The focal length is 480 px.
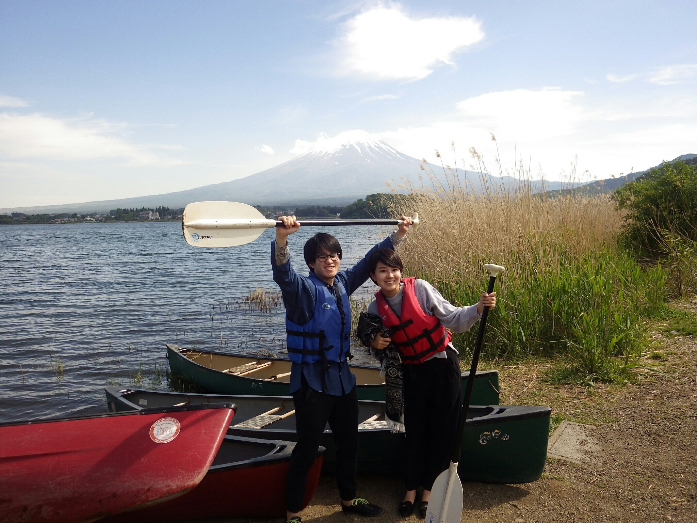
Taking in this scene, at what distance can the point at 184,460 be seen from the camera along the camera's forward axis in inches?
111

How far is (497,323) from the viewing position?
5.87 meters

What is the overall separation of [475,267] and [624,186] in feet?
18.2

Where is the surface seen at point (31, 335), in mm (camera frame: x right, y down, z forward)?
(-6898, 1620, 10492)

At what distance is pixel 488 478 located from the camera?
3.30m

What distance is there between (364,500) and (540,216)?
16.2 ft

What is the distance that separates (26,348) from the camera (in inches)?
373

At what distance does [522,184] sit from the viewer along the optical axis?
24.2 feet

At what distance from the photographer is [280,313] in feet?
39.2

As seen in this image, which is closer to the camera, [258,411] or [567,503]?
[567,503]

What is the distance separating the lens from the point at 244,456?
3.48 meters

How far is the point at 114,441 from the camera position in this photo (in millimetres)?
2906

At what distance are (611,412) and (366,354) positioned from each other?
14.6 feet

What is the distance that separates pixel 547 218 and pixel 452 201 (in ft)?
4.59

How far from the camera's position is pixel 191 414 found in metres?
2.98

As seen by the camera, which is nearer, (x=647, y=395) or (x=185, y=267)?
(x=647, y=395)

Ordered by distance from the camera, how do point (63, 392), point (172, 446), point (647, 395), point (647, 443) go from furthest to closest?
point (63, 392) → point (647, 395) → point (647, 443) → point (172, 446)

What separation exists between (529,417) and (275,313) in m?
9.35

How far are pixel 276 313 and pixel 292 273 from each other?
374 inches

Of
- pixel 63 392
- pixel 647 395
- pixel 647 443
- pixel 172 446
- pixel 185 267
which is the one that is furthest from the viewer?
pixel 185 267

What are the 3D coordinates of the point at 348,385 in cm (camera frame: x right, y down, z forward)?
(0, 74, 286)

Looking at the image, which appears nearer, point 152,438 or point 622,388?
point 152,438

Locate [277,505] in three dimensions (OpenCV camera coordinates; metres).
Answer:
(-0.46, 1.58, 3.13)
